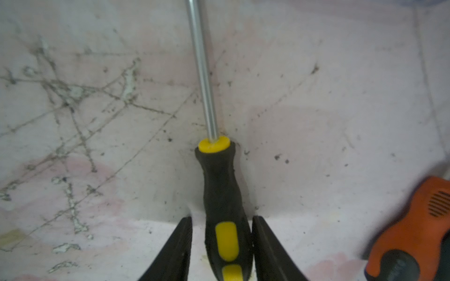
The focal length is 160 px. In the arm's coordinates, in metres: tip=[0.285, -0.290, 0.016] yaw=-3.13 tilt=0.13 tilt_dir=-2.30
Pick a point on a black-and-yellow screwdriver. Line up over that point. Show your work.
Black-and-yellow screwdriver: at (220, 184)
Where the gripper would land: (222, 226)
Error right in the picture ≈ -0.002 m
Error up in the picture ≈ 0.035 m
Picture right, in the arm's axes = (cos(yaw), sin(yaw)) = (cos(-3.13), sin(-3.13)) = (-1.000, -0.012)
Picture up, in the arm's axes = (-sin(yaw), cos(yaw)) = (0.012, -1.000)
Move = error right × picture right + error up × picture up = -0.002 × (-1.000, -0.012) + 0.035 × (0.012, -1.000) = (0.002, -0.035) m
New position = tip + move = (0.285, -0.290) + (0.002, -0.035) = (0.287, -0.325) m
Distance to move = √(0.002² + (-0.035)²) = 0.035 m
Lined up to begin with (within 0.02 m)? 0.035 ≥ 0.02, so no
